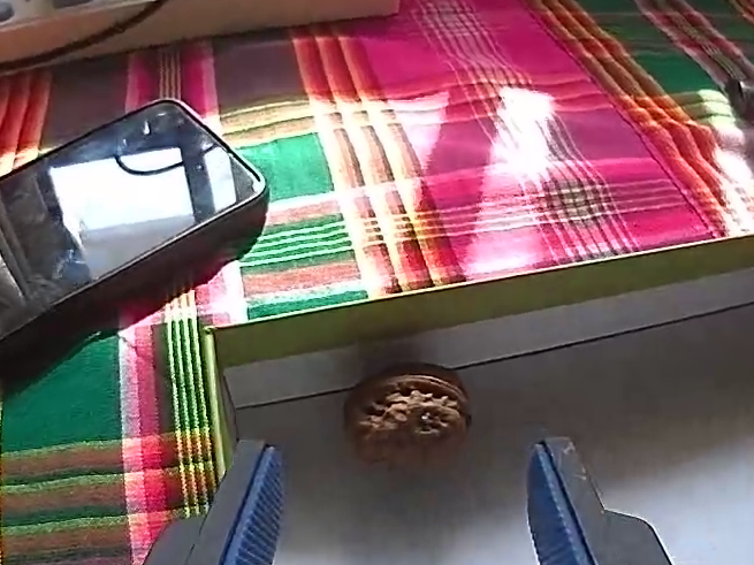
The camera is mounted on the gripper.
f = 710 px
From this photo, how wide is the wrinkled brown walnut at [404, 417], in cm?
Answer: 2.8 centimetres, roughly.
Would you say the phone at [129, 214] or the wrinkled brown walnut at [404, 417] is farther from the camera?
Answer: That would be the phone.
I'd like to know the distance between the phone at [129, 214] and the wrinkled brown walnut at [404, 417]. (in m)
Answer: Just about 0.116 metres.
